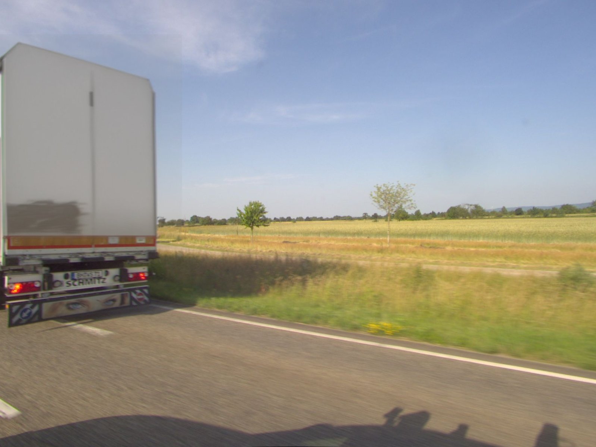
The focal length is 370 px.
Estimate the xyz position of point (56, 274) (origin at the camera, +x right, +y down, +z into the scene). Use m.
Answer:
(-4.83, 0.98, 7.22)

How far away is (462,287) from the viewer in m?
8.42

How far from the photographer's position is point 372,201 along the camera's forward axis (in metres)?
24.3

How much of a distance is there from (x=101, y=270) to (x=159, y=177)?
6.53 ft

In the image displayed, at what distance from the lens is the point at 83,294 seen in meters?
7.23

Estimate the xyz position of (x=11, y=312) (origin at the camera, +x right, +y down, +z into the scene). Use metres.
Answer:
(-5.43, 1.63, 6.82)

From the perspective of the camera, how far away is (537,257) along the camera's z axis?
19.2m

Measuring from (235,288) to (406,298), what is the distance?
14.4ft

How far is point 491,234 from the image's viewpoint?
3694cm

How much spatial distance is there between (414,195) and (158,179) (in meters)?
19.6

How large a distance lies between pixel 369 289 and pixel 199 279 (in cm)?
540

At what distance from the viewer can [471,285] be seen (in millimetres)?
8089

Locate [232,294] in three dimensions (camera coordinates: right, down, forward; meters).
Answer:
(-1.65, 1.71, 9.14)

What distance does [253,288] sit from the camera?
9.57m

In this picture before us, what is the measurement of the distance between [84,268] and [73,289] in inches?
70.0

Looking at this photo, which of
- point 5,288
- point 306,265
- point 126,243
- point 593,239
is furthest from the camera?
point 593,239

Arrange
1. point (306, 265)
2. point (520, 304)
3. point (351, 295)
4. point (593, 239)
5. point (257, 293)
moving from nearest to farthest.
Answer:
point (520, 304), point (351, 295), point (257, 293), point (306, 265), point (593, 239)

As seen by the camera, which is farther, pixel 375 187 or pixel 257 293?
pixel 375 187

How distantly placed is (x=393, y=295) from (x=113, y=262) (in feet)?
20.6

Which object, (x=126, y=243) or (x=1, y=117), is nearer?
(x=1, y=117)

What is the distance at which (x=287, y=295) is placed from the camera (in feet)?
28.9

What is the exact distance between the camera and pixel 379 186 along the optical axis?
78.7 ft
